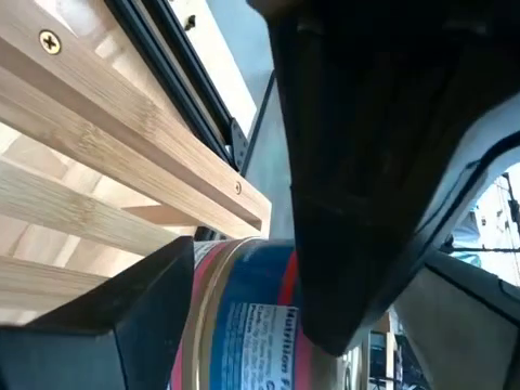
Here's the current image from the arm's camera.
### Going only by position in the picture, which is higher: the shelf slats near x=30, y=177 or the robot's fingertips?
the shelf slats near x=30, y=177

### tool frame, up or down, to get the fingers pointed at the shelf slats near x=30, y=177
up

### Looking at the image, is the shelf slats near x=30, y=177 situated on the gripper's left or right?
left

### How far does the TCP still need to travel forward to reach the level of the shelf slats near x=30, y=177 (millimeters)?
14

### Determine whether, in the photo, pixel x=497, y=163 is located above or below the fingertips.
above

